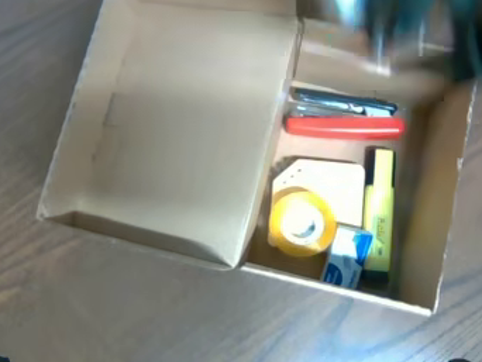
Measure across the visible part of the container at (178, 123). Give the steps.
Real size ≈ 19.3 cm
Edges: (234, 268), (297, 16)
Size in pixels = √((297 − 234)² + (268 − 16)²) = 260 px
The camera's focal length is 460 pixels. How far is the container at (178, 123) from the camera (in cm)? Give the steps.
Depth = focal length × real size ÷ size in pixels = 460 × 19.3 ÷ 260 = 34.1 cm
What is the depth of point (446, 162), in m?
0.358
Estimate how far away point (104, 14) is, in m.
0.361
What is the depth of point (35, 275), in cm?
42.9
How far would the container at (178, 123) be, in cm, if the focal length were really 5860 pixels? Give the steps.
Depth = focal length × real size ÷ size in pixels = 5860 × 19.3 ÷ 260 = 435.0 cm
